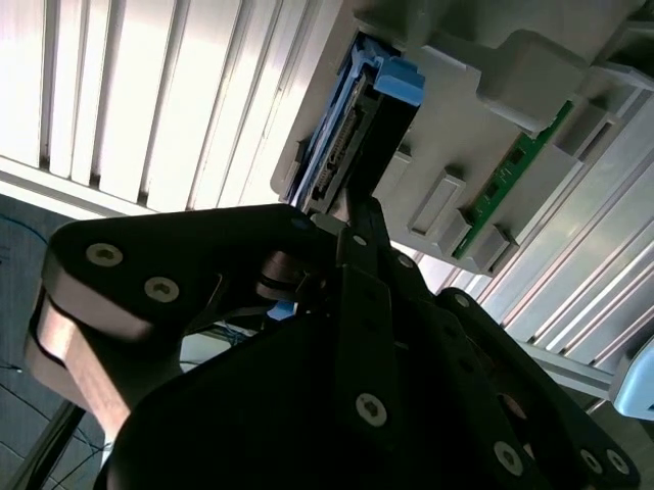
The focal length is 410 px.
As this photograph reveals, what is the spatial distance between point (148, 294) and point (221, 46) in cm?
25.0

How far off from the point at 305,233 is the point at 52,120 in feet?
0.975

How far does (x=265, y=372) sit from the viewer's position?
0.072 m

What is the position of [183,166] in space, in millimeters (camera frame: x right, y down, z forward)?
(-114, -61, 322)

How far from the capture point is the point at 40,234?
4.373ft

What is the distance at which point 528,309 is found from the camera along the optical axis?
1.280 feet

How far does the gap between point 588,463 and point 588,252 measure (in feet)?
1.076

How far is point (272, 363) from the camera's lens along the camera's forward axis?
0.074 metres

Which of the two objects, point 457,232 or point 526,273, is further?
point 526,273

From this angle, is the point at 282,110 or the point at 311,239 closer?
the point at 311,239

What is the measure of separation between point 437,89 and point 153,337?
0.264 meters

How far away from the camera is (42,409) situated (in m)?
1.793

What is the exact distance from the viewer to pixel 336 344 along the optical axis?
75mm

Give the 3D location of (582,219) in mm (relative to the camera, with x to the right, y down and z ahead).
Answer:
(216, -19, 336)

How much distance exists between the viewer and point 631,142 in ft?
0.988

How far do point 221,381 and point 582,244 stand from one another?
372 mm

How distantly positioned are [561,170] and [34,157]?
415mm

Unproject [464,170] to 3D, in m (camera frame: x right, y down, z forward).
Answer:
(0.106, -0.055, 0.309)

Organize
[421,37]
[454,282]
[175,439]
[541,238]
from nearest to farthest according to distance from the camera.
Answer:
[175,439]
[421,37]
[541,238]
[454,282]

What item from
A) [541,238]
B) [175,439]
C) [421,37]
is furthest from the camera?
[541,238]

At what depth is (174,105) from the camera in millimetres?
297

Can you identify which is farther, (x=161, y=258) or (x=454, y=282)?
(x=454, y=282)

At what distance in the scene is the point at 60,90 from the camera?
292 millimetres
